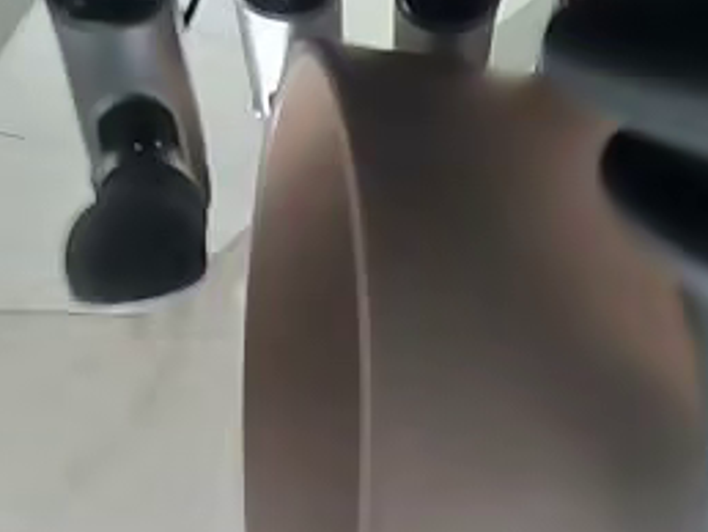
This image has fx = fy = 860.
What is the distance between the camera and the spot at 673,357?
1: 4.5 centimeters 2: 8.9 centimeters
2
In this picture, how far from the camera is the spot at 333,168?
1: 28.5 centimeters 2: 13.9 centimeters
2
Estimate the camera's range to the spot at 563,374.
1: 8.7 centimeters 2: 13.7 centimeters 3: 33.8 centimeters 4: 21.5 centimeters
1
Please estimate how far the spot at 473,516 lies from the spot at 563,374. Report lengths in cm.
1.8 centimeters
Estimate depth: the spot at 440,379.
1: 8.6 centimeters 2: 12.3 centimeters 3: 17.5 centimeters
1
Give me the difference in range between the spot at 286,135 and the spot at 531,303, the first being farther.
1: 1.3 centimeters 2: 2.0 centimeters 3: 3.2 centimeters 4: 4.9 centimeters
4
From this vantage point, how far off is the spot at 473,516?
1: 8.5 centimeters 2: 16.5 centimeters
1
